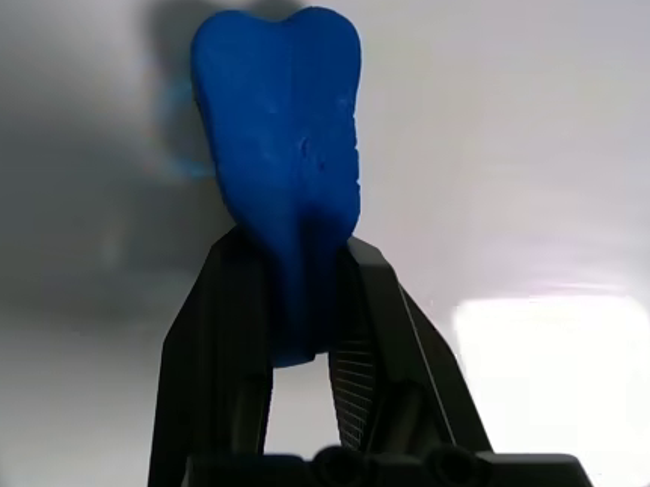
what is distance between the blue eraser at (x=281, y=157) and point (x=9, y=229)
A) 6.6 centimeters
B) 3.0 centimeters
A

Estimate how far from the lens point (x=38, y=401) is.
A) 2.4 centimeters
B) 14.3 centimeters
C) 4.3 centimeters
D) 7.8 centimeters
B

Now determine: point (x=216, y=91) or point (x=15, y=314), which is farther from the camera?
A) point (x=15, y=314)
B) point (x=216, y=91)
A

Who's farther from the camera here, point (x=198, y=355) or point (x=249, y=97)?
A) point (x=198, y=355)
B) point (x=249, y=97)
B

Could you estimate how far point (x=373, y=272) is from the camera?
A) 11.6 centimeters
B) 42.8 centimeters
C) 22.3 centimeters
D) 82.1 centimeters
A

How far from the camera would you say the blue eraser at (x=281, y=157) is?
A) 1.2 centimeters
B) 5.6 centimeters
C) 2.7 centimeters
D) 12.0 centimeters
D

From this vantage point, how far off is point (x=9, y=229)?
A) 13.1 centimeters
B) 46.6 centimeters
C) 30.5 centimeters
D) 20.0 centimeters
A

